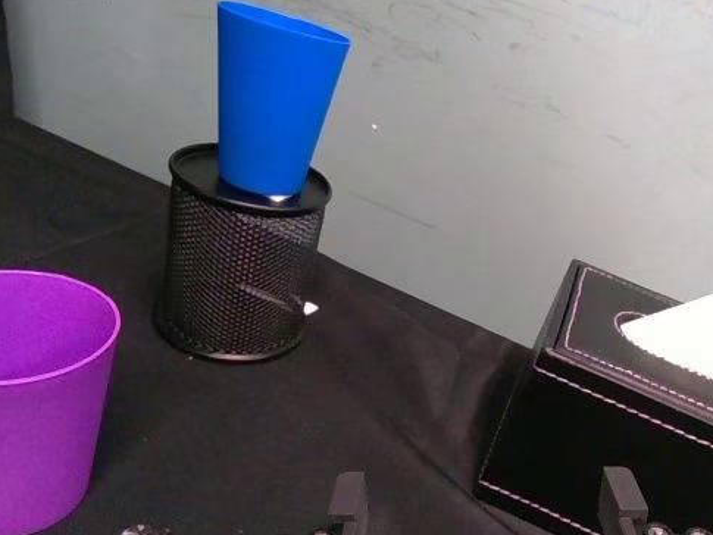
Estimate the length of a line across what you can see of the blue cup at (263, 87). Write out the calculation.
Physical size: about 9.3 cm
Edge pixels: (231, 183), (287, 16)
Size in the image = sqrt((287 - 231)^2 + (183 - 16)^2) = 176 px
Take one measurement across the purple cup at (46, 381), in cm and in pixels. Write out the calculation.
Physical size: about 9.0 cm
Edge pixels: (46, 274), (46, 526)
Size in the image = 526 - 274 = 252 px
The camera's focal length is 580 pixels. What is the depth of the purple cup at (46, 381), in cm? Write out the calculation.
Depth = focal length * physical size / size in the image = 580 * 9.0 / 252 = 20.7 cm
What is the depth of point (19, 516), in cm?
19.3
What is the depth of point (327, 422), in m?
0.303
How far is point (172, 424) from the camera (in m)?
0.269
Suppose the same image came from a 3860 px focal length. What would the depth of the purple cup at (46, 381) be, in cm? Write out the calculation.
Depth = focal length * physical size / size in the image = 3860 * 9.0 / 252 = 137.9 cm
